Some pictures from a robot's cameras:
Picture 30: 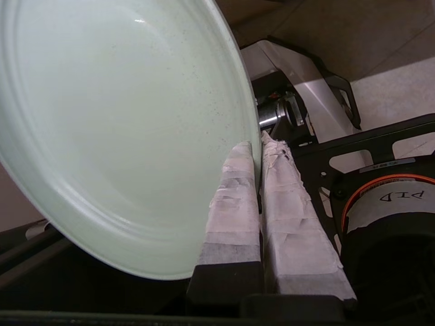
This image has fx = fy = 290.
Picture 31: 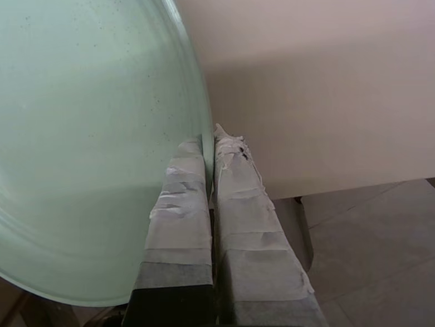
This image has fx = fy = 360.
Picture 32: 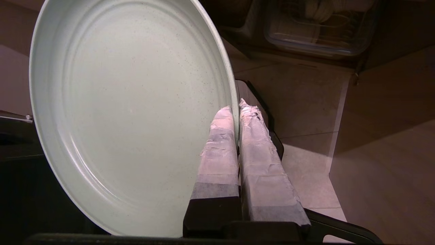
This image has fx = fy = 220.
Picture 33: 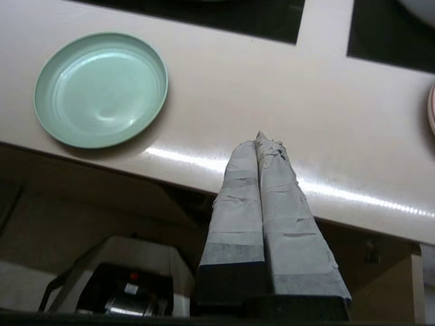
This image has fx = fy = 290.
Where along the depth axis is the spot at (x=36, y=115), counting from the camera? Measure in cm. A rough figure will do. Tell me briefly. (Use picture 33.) The scene depth at the spot at (x=36, y=115) is 42 centimetres.
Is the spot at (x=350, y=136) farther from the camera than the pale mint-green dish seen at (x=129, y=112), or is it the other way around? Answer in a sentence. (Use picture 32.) Seen from the camera, of the spot at (x=350, y=136) and the pale mint-green dish seen at (x=129, y=112) the further one is the spot at (x=350, y=136).
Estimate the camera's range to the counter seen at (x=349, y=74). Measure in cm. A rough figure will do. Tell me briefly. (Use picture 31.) The counter seen at (x=349, y=74) sits 19 centimetres from the camera.
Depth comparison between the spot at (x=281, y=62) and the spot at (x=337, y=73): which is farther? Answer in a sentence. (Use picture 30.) Between the spot at (x=281, y=62) and the spot at (x=337, y=73), the greater distance from the camera belongs to the spot at (x=337, y=73).
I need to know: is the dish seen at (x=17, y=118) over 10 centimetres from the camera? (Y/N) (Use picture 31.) Y.
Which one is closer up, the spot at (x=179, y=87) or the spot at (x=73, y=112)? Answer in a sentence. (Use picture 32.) Between the spot at (x=179, y=87) and the spot at (x=73, y=112), the one that comes first in depth is the spot at (x=179, y=87).
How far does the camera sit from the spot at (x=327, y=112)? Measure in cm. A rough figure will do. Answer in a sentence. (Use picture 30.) The range from the camera to the spot at (x=327, y=112) is 85 centimetres.
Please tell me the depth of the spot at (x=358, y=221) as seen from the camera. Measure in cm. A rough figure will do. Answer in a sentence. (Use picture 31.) The camera sees the spot at (x=358, y=221) at a depth of 123 centimetres.
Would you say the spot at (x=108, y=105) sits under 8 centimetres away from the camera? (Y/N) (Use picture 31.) N.
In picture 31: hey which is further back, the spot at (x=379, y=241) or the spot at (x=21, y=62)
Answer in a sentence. Of the spot at (x=379, y=241) and the spot at (x=21, y=62), the one farther from the camera is the spot at (x=379, y=241).
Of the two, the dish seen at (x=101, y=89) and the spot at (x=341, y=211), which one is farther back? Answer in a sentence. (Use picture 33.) Between the dish seen at (x=101, y=89) and the spot at (x=341, y=211), the one lying at greater depth is the dish seen at (x=101, y=89).
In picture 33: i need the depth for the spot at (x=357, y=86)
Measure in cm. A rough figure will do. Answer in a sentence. From the lens, the spot at (x=357, y=86) is about 44 centimetres away.
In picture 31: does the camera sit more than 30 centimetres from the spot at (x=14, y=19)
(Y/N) N.
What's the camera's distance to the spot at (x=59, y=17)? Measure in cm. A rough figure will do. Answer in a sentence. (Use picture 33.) The spot at (x=59, y=17) has a depth from the camera of 49 centimetres.
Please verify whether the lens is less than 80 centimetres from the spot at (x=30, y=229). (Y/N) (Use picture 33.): N.
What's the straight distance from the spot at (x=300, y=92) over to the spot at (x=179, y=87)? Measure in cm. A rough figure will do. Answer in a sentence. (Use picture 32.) From the spot at (x=300, y=92) to the spot at (x=179, y=87) it is 81 centimetres.
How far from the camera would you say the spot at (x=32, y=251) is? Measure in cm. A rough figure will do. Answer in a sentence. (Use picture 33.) The distance between the lens and the spot at (x=32, y=251) is 122 centimetres.
